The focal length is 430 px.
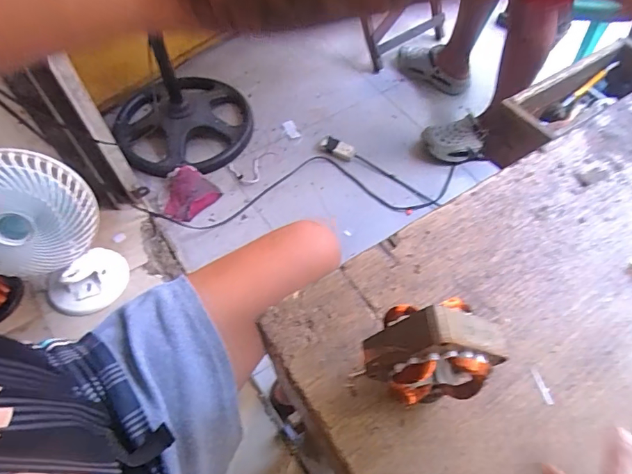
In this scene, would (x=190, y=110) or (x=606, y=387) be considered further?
(x=190, y=110)

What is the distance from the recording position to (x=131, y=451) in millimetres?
413

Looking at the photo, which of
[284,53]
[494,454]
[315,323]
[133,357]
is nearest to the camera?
[494,454]

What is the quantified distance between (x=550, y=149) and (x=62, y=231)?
2.466 feet

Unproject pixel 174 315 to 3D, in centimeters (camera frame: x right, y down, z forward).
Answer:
(-15.6, 8.8, 48.7)

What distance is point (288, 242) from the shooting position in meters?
0.549

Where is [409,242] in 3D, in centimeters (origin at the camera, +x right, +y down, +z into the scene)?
(9.2, 0.5, 41.0)

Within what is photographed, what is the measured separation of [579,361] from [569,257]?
102mm

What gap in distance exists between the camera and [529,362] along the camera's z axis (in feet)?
1.134

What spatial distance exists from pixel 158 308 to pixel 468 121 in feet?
3.619

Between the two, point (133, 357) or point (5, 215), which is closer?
point (133, 357)

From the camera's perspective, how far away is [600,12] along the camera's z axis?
1099 millimetres

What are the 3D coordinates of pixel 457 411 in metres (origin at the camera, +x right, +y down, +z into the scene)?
(0.111, 0.137, 0.327)

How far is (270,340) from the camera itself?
0.362 metres

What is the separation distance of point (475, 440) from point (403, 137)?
122.4cm

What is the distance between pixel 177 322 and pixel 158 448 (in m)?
0.129

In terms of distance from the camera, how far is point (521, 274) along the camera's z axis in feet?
1.275

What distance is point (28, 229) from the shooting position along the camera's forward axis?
75.3 cm

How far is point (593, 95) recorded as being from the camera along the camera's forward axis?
81.0cm

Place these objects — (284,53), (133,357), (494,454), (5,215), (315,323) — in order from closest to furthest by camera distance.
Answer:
(494,454), (315,323), (133,357), (5,215), (284,53)

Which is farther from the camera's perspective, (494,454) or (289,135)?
(289,135)

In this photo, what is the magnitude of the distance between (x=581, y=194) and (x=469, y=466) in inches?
11.87

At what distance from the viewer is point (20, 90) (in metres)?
0.801
